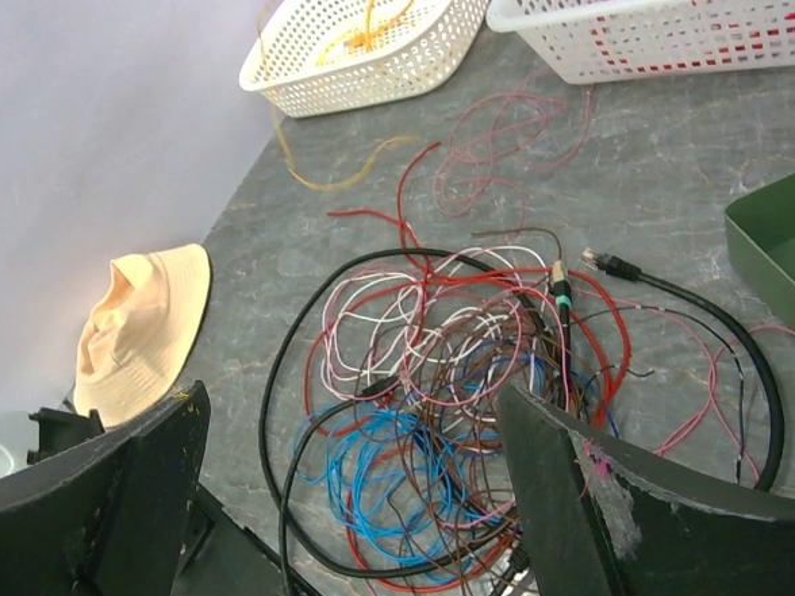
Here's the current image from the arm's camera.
Measured from the fingertips, the green box near (x=760, y=219) is 0.309 m away.
